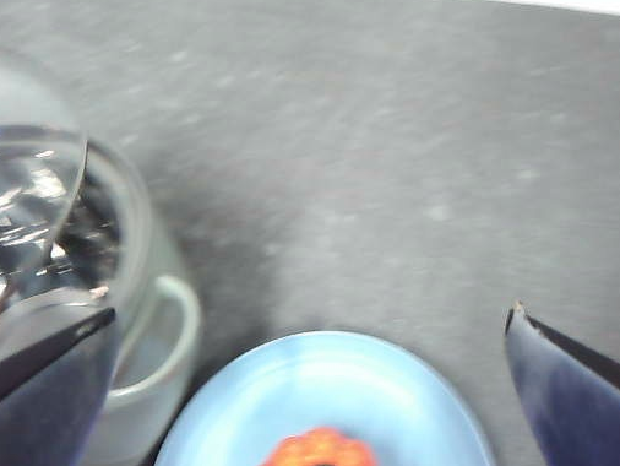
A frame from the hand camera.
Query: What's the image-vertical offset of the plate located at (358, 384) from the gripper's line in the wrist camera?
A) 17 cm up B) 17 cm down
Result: B) 17 cm down
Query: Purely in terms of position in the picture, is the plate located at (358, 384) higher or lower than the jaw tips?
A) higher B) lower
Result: B) lower
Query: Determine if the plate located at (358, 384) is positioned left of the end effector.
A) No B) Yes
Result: A) No
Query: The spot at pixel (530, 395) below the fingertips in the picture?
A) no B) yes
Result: B) yes
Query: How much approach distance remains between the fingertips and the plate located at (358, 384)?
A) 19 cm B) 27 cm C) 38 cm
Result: A) 19 cm
